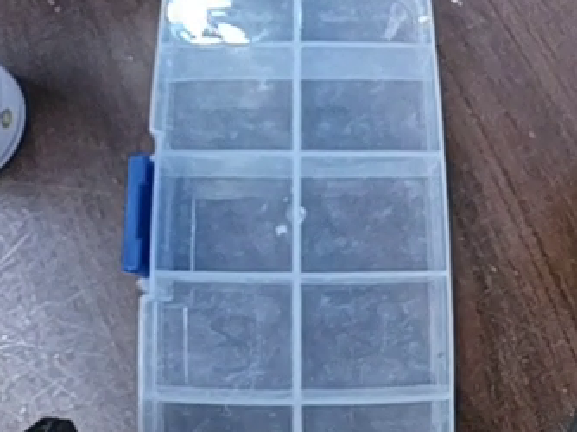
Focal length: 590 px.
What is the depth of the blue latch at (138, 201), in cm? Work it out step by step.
Physical span ≈ 2.7 cm
Opposite edges: (135, 275), (140, 154)
Span in the image = √((140 − 135)² + (275 − 154)²) = 121 px
Distance from the camera = focal length × physical span / span in the image = 590 × 2.7 / 121 = 13.2 cm
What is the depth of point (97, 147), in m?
0.141
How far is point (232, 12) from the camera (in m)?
0.143
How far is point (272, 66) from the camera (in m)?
0.139
